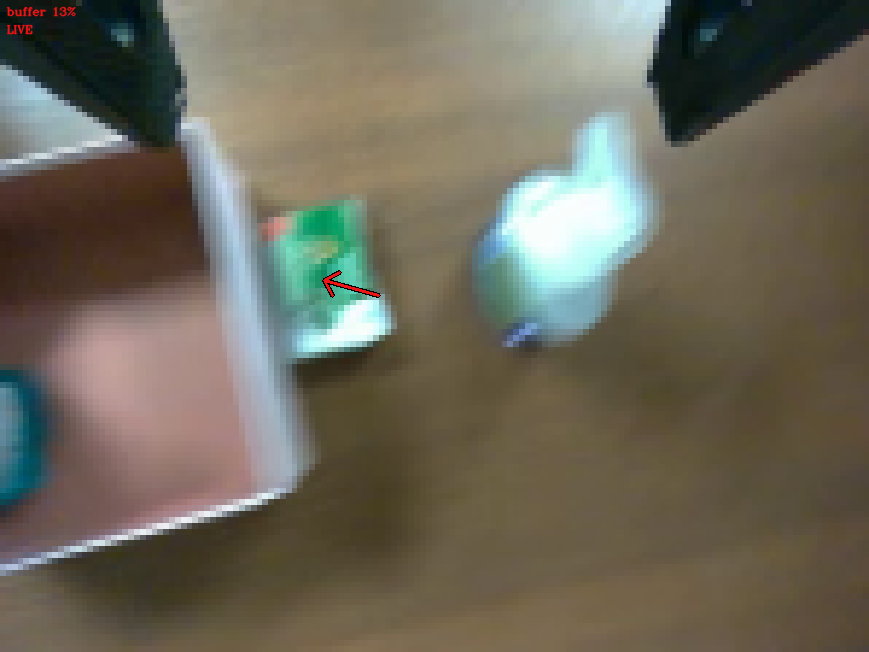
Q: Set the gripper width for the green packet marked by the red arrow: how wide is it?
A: 5.8 cm
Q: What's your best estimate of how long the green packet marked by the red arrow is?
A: 9.1 cm
